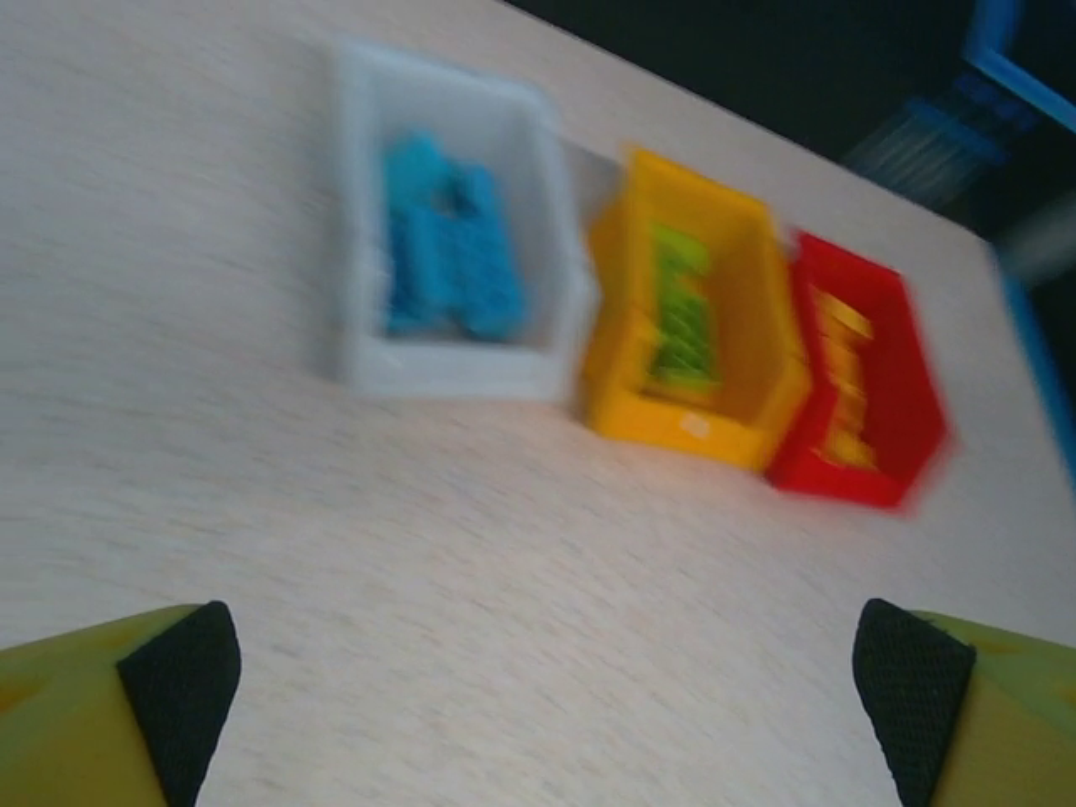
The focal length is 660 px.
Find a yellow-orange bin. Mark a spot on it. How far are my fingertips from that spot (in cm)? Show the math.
Where the fingertips would meet: at (546, 643), depth ≈ 9.3 cm
Yellow-orange bin: at (733, 421), depth ≈ 40.0 cm
Forward = object depth - fingertip depth = 40.0 - 9.3 = 30.7 cm
Right of the fingertips ≈ 11.8 cm
Down from the fingertips ≈ -2.3 cm
Distance = √(forward² + right² + down²) = √(30.7² + 11.8² + (-2.3)²) = 33.0 cm
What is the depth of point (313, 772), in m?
0.27
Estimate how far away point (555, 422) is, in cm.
39.4
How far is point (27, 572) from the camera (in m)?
0.25
